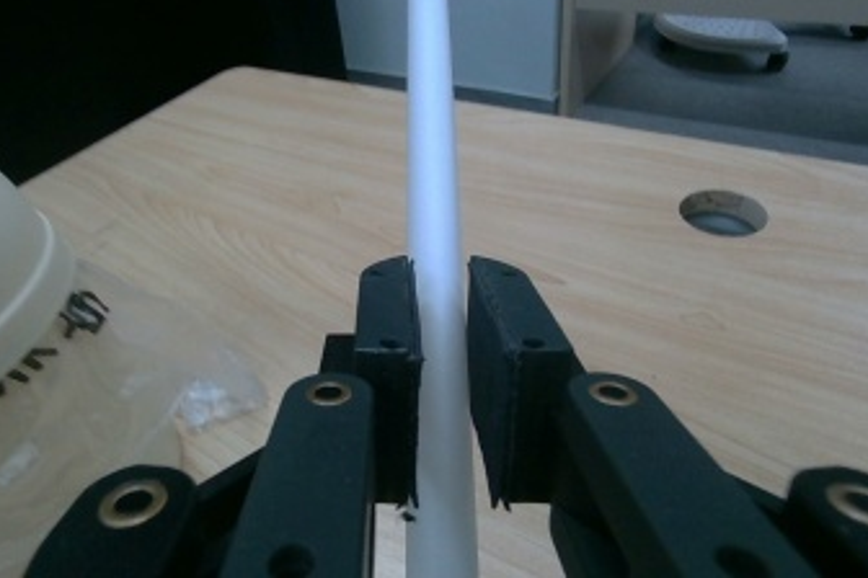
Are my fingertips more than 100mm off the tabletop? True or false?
true
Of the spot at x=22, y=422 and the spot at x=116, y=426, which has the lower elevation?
spot at x=116, y=426
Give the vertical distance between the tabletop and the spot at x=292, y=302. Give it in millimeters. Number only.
0
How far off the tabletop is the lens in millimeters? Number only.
234
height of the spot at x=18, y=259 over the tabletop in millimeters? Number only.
138
